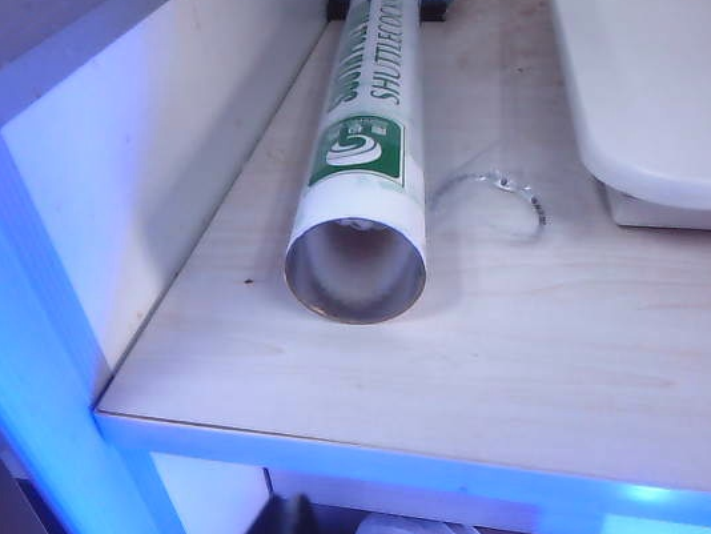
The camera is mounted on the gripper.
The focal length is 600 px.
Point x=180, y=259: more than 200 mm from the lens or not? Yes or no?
Yes.

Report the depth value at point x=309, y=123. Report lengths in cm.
~49.1 cm.

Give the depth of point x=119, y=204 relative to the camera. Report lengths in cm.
~29.5 cm.

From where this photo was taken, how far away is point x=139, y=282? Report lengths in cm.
~31.6 cm.

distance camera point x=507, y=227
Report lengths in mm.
~368 mm.

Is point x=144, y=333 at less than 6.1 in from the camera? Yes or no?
No.

